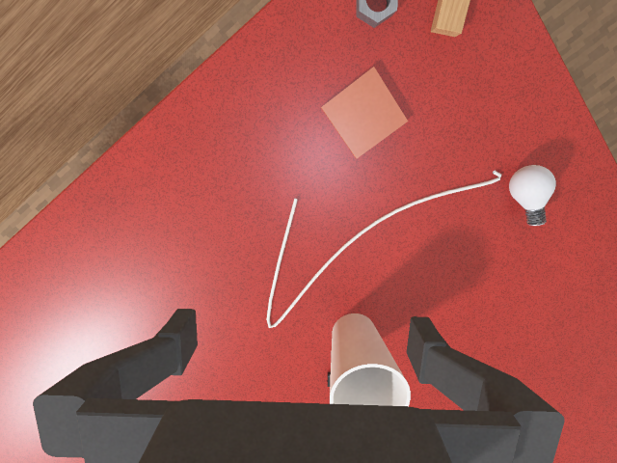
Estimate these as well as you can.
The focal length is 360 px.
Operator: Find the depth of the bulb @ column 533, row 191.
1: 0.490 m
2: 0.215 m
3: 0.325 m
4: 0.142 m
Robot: 3
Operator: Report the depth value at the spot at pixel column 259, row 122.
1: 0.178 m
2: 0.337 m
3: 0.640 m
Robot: 2
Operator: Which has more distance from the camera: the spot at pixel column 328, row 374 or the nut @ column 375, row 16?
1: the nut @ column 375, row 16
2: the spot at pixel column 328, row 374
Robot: 2
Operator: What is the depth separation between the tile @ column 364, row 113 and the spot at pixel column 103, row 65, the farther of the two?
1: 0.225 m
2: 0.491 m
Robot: 2
